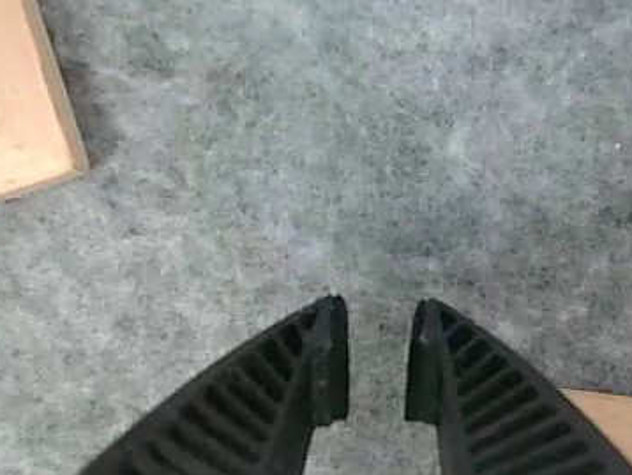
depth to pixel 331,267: 14.6 cm.
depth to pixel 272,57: 14.5 cm.
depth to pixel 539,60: 14.4 cm.
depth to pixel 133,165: 14.7 cm.
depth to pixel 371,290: 14.6 cm.
